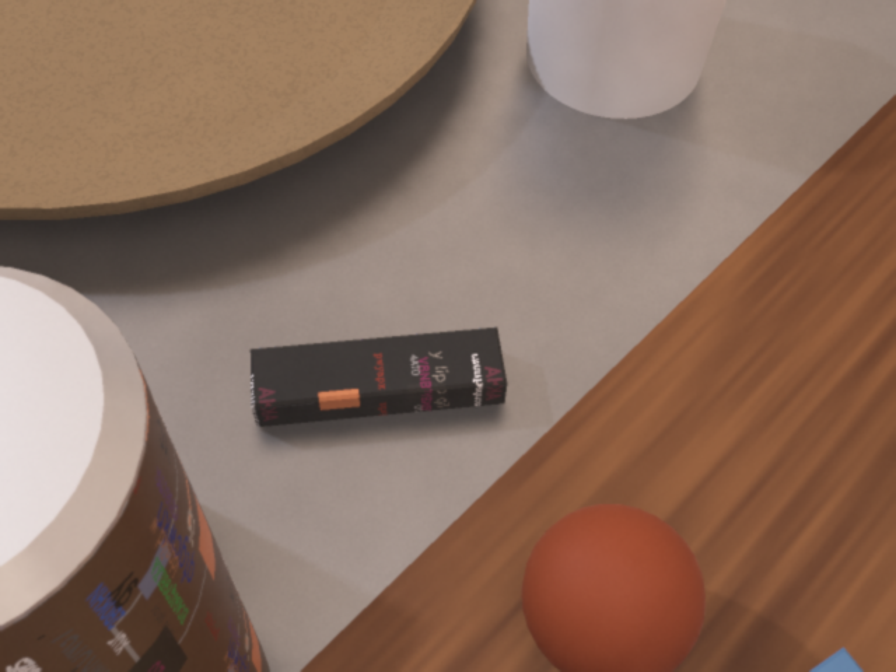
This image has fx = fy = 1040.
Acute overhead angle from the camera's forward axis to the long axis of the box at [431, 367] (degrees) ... 82
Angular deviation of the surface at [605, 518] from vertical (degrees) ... 53
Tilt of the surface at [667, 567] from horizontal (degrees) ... 24
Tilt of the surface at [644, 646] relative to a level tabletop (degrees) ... 50
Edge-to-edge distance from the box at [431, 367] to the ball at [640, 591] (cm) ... 4
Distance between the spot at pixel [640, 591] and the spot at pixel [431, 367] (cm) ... 9
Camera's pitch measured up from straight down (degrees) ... 33
